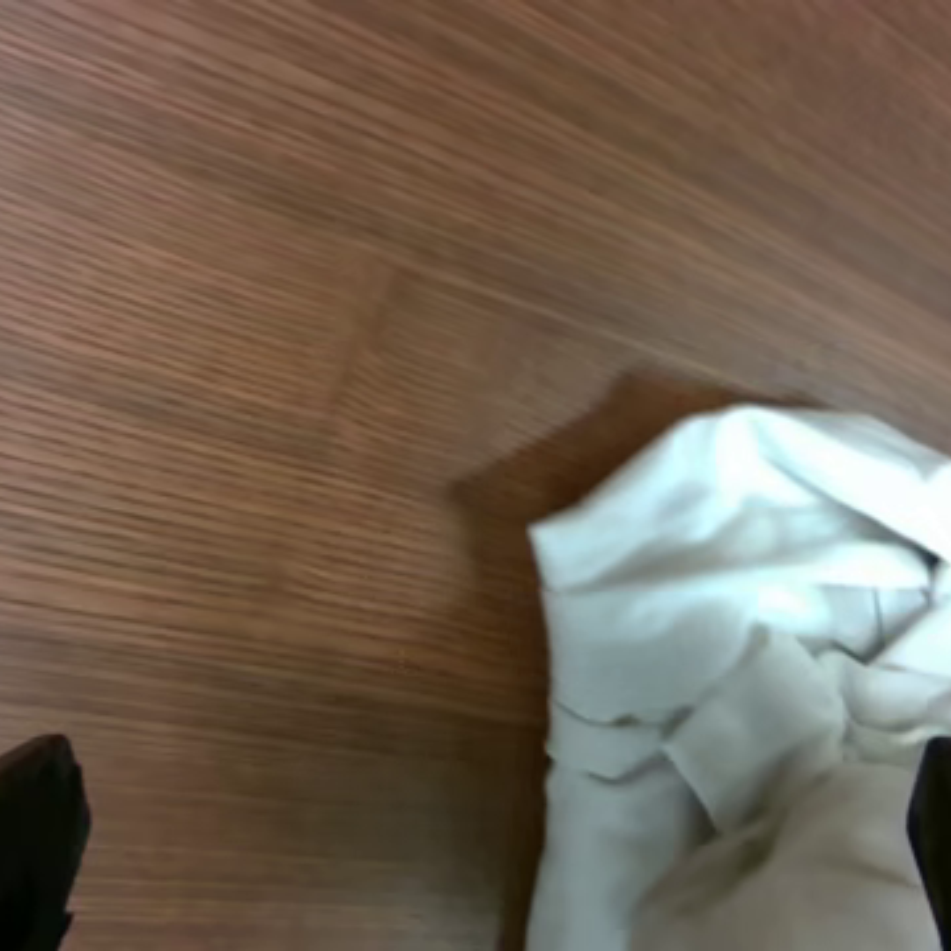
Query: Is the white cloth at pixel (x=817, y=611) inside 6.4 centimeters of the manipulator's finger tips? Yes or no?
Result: no
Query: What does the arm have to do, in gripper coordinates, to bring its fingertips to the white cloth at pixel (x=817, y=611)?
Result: right by 8.3 centimeters, down by 6.0 centimeters and forward by 11.8 centimeters
